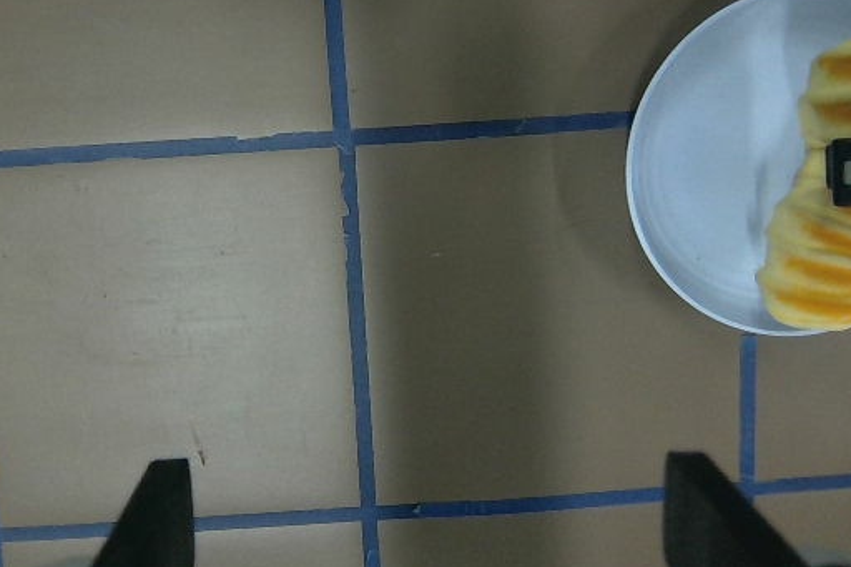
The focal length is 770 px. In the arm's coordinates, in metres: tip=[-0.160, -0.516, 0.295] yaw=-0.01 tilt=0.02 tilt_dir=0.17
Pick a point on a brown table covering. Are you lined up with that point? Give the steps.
Brown table covering: pixel (160, 291)
Going straight down, the gripper lands at: (376, 234)
Error right in the image ≈ -0.132 m
Error up in the image ≈ -0.033 m
Image right, in the arm's axes = (cos(yaw), sin(yaw)) = (cos(-0.01), sin(-0.01)) = (1.000, -0.010)
Image up, in the arm's axes = (-sin(yaw), cos(yaw)) = (0.010, 1.000)
Move = error right × image right + error up × image up = -0.132 × (1.000, -0.010) + (-0.033) × (0.010, 1.000) = (-0.132, -0.032) m
New position = tip + move = (-0.160, -0.516) + (-0.132, -0.032) = (-0.292, -0.548) m
Distance to move = √((-0.132)² + (-0.032)²) = 0.136 m
Lined up (within 0.02 m)? 0.136 ≥ 0.02, so no
